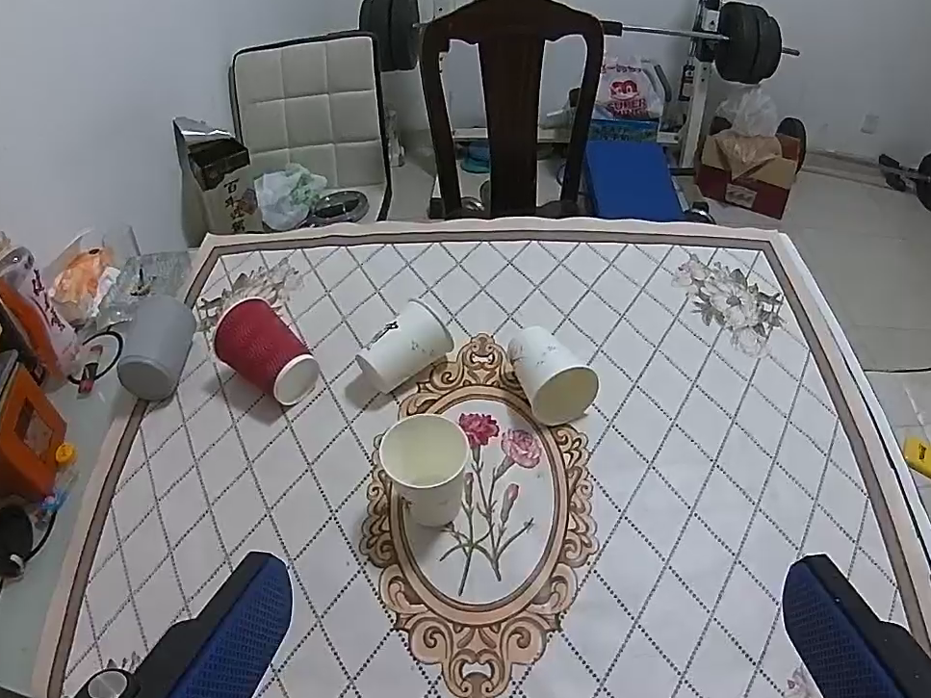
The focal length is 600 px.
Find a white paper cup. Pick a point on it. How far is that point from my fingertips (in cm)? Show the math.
Where the fingertips would meet: at (539, 552), depth ≈ 12.9 cm
White paper cup: at (558, 383), depth ≈ 56.1 cm
Forward = object depth − fingertip depth = 56.1 − 12.9 = 43.2 cm
Right of the fingertips ≈ 2.2 cm
Down from the fingertips ≈ -4.1 cm
Distance = √(forward² + right² + down²) = √(43.2² + 2.2² + (-4.1)²) = 43.4 cm
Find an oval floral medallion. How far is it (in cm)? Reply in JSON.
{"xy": [478, 592], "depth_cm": 48.0}
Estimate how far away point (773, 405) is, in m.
0.62
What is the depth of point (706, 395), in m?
0.63
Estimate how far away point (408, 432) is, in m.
0.48
